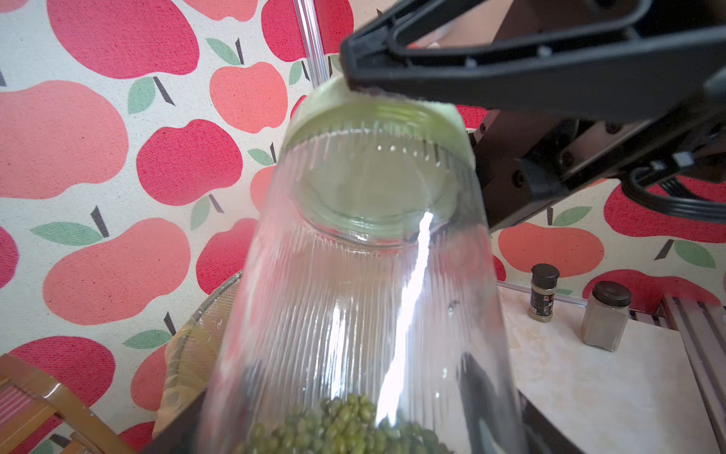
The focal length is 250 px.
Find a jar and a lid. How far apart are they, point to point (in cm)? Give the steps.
Jar: pixel (606, 317), depth ≈ 40.0 cm
Lid: pixel (611, 294), depth ≈ 39.2 cm
Gap in the image plane ≈ 3.7 cm
Depth gap = 40.0 − 39.2 = 0.8 cm
Total distance = √(gap in the image plane² + depth gap²) = √(3.7² + 0.8²) = 3.8 cm
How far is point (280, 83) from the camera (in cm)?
61.9
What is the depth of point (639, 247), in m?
0.474
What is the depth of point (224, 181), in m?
0.535
